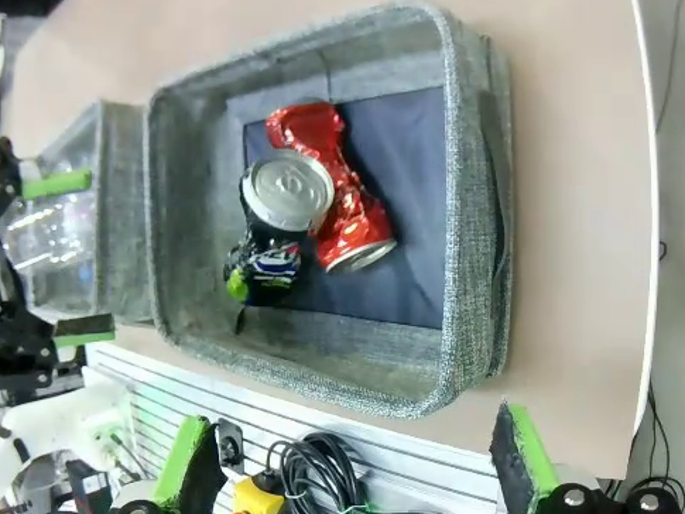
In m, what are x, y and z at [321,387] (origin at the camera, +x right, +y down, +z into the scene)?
(-0.013, 0.078, 0.301)

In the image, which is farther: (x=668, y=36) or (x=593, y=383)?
(x=668, y=36)

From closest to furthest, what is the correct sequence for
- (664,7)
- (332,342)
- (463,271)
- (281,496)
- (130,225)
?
(463,271) → (332,342) → (130,225) → (281,496) → (664,7)

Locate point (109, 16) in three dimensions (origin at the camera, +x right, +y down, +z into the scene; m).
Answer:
(-0.335, -0.353, 0.635)

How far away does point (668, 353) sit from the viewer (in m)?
0.85

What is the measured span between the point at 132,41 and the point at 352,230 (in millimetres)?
460

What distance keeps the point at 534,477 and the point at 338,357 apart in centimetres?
28.3

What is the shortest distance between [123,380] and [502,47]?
3.093ft

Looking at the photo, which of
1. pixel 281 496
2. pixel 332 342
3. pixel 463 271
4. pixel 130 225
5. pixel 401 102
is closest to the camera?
pixel 463 271

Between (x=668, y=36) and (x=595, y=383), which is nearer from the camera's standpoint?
(x=595, y=383)

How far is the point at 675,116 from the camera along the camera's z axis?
2.626 feet

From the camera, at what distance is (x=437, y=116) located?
1.047 feet

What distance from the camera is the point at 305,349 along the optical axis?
1.331ft

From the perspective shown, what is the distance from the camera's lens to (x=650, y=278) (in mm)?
248

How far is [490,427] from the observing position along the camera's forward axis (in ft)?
1.05

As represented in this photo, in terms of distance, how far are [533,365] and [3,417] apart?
3.273ft

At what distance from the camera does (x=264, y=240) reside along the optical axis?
14.26 inches

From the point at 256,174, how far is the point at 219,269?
158mm

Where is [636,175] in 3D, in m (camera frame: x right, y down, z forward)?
(0.162, -0.047, 0.250)

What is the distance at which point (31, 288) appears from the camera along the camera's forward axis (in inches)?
24.27

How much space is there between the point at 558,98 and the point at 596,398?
17.9 cm

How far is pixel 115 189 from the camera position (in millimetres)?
443

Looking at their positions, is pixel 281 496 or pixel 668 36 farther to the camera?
pixel 668 36
